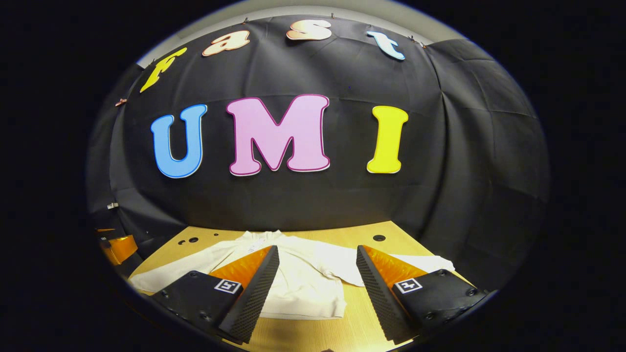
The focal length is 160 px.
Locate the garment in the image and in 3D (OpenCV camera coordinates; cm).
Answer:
(302, 288), at (-2.9, 32.2, 32.0)

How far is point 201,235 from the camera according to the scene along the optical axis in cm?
56.7

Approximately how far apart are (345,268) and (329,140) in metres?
0.493

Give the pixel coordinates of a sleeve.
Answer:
(166, 276)

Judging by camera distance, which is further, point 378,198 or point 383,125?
point 378,198

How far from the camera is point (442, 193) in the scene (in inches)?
23.69

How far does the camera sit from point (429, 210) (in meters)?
0.668

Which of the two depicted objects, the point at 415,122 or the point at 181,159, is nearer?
the point at 181,159

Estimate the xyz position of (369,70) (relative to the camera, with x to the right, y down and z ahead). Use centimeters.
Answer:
(23.5, -52.2, 47.4)

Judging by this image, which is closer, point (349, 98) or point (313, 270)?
point (313, 270)

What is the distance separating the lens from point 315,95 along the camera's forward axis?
48.5 cm

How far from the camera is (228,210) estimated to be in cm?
59.2

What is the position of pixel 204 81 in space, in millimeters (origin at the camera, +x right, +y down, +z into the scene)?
(-439, -450, 385)

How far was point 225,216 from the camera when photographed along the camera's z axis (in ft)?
1.991

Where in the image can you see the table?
(357,318)

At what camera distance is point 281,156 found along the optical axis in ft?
1.715

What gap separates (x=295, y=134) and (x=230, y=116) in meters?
0.252

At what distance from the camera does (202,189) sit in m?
0.535

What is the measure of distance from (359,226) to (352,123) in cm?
52.4

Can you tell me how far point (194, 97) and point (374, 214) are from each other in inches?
38.89
